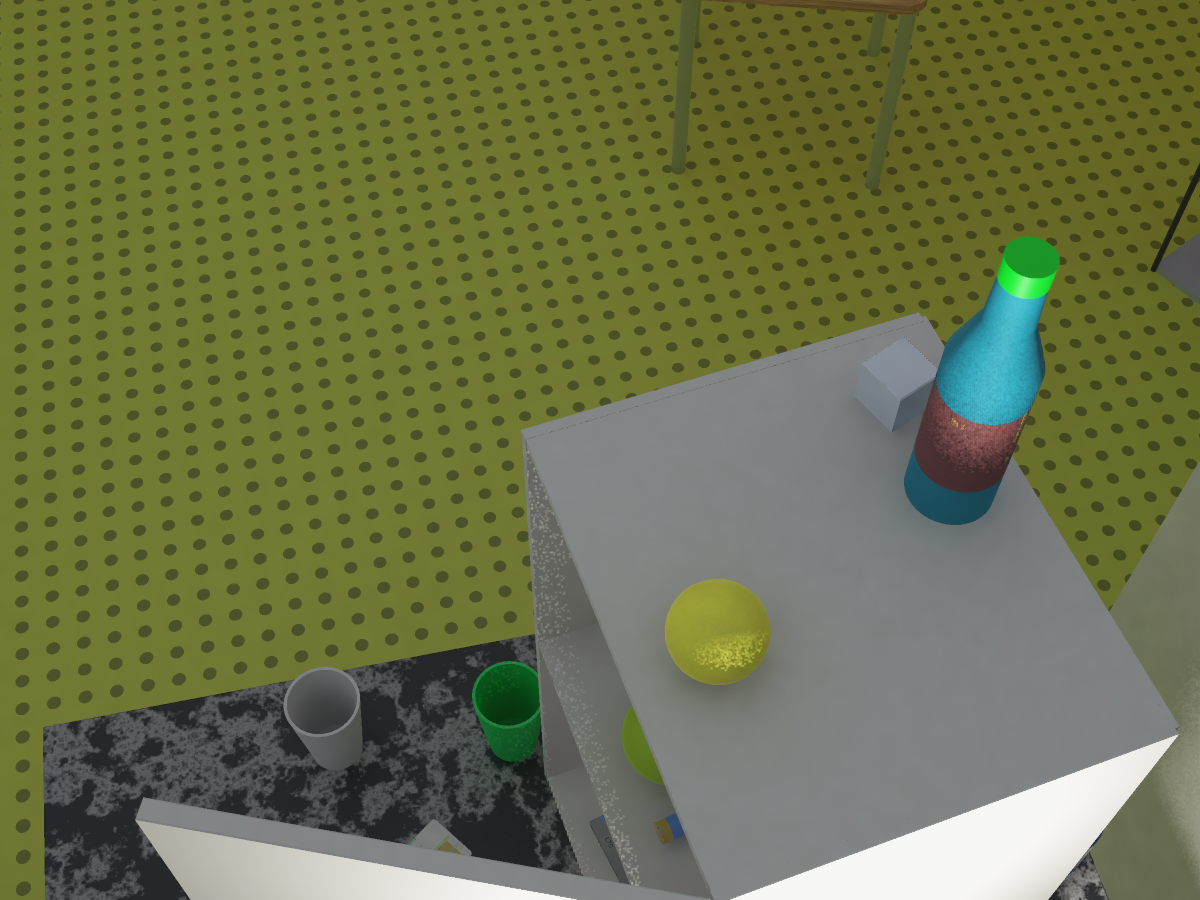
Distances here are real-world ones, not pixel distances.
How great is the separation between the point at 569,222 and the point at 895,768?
7.010 feet

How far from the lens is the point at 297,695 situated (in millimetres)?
1505

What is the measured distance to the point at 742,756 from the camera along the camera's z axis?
0.91 m

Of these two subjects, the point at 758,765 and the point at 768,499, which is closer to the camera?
the point at 758,765

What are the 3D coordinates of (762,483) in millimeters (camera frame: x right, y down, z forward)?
(108, 22, 1022)

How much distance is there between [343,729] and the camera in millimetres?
1467

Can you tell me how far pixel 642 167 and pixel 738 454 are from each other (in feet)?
6.77

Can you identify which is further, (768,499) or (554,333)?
(554,333)

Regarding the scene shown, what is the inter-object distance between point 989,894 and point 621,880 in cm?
47.1

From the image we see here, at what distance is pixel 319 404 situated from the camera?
2.70 metres

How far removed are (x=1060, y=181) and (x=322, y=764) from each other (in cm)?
205.9

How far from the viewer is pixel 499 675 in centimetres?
152.0

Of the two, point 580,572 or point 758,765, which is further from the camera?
point 580,572

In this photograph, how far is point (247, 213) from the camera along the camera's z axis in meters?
2.95

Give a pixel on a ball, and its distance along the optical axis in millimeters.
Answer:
[717,631], 893 millimeters

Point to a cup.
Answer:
(508, 706)

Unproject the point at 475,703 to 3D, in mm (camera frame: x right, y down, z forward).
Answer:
(-121, 246, 1483)

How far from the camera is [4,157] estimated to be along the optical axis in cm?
302.9

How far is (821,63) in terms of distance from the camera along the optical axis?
3189 millimetres
